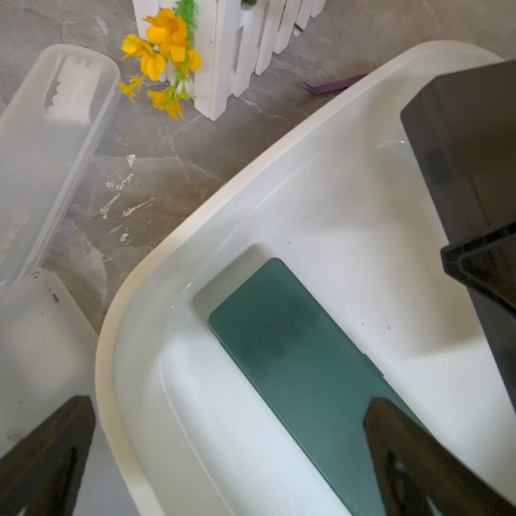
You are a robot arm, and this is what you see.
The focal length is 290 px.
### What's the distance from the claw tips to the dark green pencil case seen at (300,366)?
4.4 inches

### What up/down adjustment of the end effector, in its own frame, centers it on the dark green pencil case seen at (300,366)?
down: 2.5 inches

